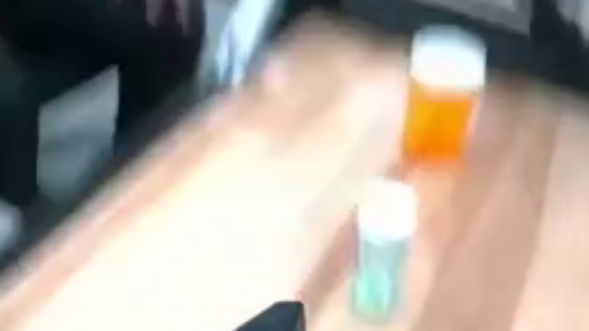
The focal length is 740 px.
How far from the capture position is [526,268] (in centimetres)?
40.0

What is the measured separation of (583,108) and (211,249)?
0.999 feet

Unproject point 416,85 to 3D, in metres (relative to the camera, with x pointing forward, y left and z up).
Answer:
(0.445, -0.075, 0.048)

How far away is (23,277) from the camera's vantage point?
0.381 metres

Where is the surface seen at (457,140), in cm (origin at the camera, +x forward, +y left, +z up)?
(46.2, -10.5, 1.6)

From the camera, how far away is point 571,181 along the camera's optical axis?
0.463 meters

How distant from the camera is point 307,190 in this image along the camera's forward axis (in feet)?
1.457

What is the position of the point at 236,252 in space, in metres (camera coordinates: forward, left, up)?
(0.402, 0.029, -0.047)

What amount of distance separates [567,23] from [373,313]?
27.7 centimetres

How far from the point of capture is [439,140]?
459 millimetres

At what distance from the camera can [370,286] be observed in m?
0.363

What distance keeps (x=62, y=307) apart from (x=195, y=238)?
0.076 m

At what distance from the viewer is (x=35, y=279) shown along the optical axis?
14.96 inches

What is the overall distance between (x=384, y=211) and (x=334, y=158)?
0.440ft

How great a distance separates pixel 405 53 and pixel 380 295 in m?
0.268

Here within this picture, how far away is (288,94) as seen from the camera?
52.4 centimetres

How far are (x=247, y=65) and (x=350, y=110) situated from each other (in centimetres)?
8.5

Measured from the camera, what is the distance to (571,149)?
0.493m
